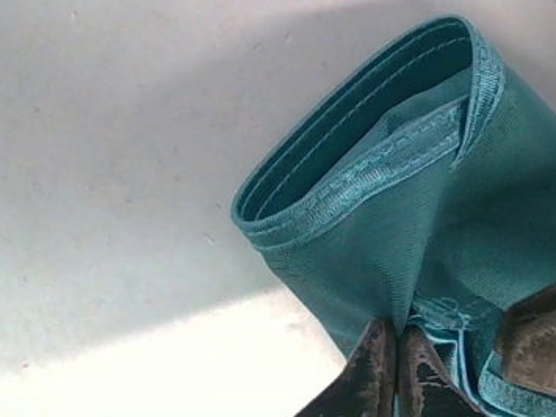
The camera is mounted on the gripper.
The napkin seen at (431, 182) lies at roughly 13.6 cm from the camera.
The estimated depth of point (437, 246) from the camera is 14.6 cm.
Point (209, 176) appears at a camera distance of 15.4 cm.
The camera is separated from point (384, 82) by 15.2 cm.
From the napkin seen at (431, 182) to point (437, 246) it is 1.7 cm.
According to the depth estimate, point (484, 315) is 15.1 cm from the camera.
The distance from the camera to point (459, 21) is 14.5 cm.
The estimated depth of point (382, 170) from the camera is 13.4 cm.
